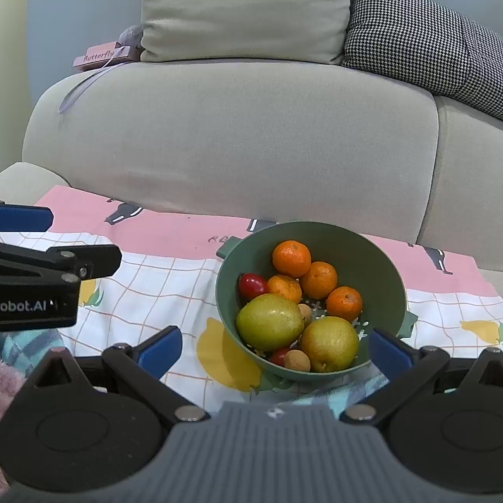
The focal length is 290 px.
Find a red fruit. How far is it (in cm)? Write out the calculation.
Pixel: (251, 285)
Edges: (239, 290), (264, 279)
Apparent size = √((264 − 239)² + (290 − 279)²) = 27 px
Actual size ≈ 3.2 cm
Depth = focal length × actual size / apparent size = 290 × 3.2 / 27 = 34.4 cm
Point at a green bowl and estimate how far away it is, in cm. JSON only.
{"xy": [363, 267], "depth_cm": 33.7}
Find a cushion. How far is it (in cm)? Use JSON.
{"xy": [303, 30], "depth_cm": 39.6}
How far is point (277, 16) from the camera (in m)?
0.377
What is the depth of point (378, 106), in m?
0.417
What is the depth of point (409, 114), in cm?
41.6
